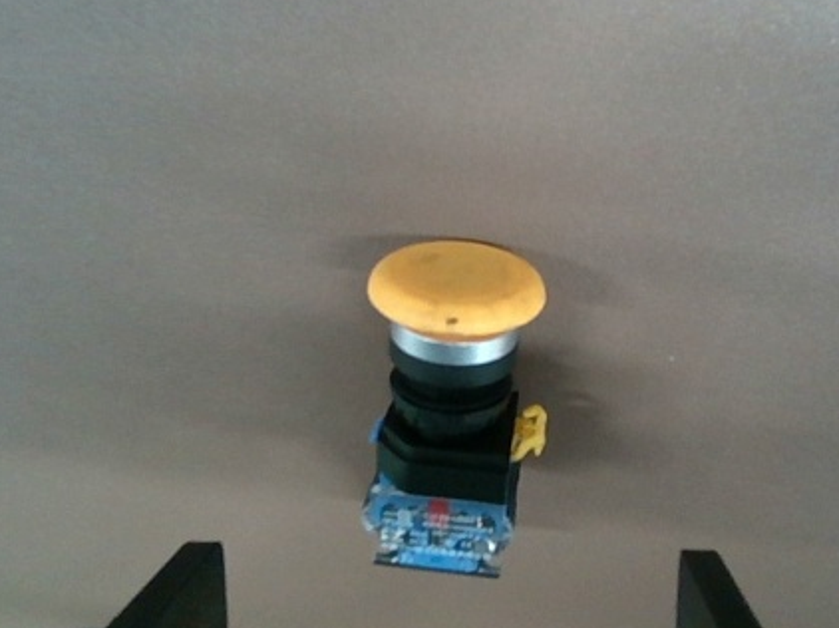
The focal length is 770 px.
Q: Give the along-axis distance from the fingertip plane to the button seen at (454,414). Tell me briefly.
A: 1.1 centimeters from the fingertips.
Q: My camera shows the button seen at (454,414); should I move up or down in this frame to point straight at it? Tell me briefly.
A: Up, in the camera frame.
